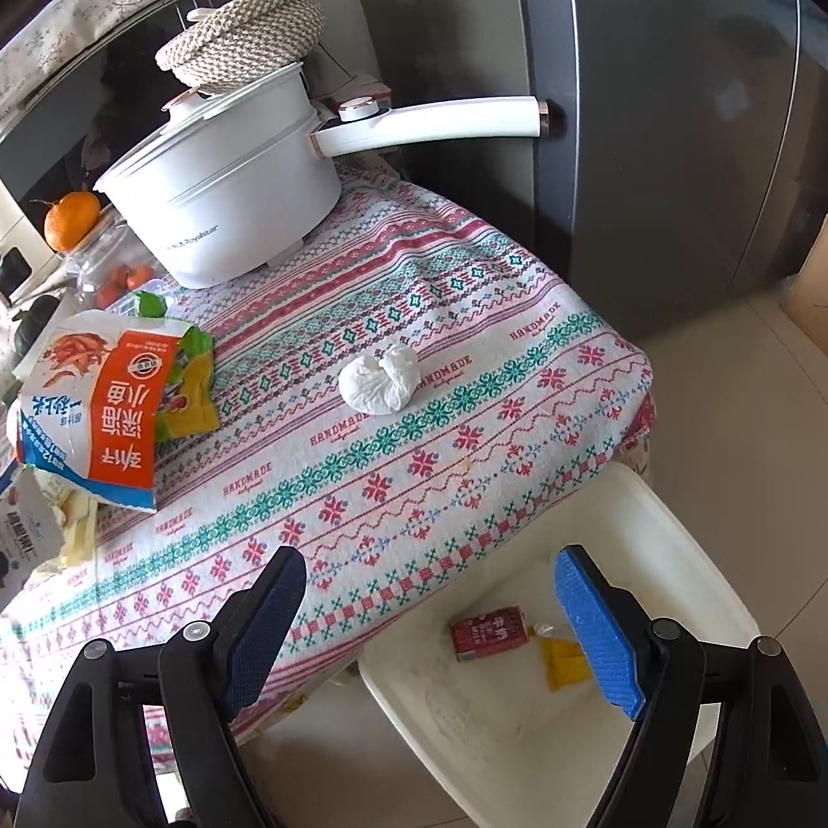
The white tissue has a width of 4.6 centimetres.
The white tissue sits 21.3 centimetres from the camera.
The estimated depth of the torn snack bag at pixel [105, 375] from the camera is 20.5 centimetres.
